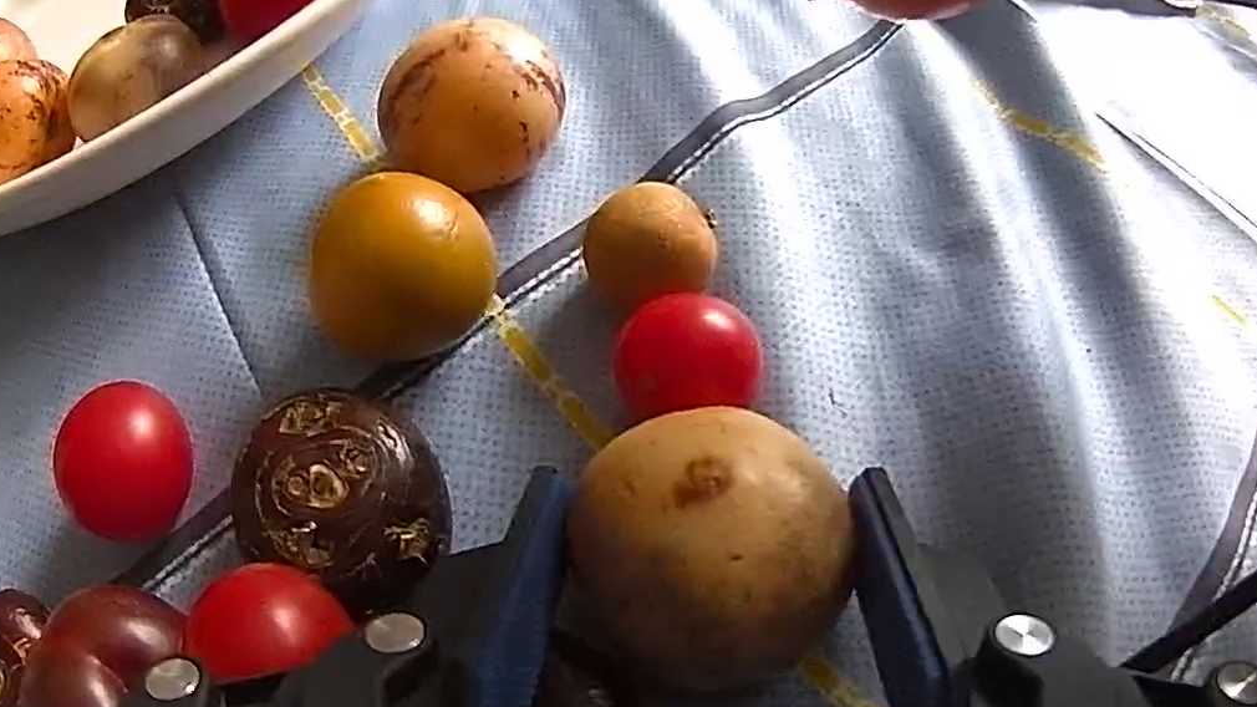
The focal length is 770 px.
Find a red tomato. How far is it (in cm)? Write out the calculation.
Pixel: (688, 355)
Edges: (612, 364), (760, 344)
Span in pixels = √((760 − 612)² + (364 − 344)²) = 149 px
Physical span ≈ 2.7 cm
Depth = focal length × physical span / span in pixels = 770 × 2.7 / 149 = 14.0 cm
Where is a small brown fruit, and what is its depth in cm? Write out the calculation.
Pixel: (651, 243)
Edges: (585, 269), (712, 223)
Span in pixels = √((712 − 585)² + (269 − 223)²) = 135 px
Physical span ≈ 2.7 cm
Depth = focal length × physical span / span in pixels = 770 × 2.7 / 135 = 15.4 cm
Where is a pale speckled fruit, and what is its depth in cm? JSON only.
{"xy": [471, 103], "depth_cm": 15.7}
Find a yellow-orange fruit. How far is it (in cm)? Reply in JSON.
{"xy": [402, 265], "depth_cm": 13.0}
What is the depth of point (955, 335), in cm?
15.9
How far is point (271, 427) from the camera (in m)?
0.118
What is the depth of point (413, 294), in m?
0.132
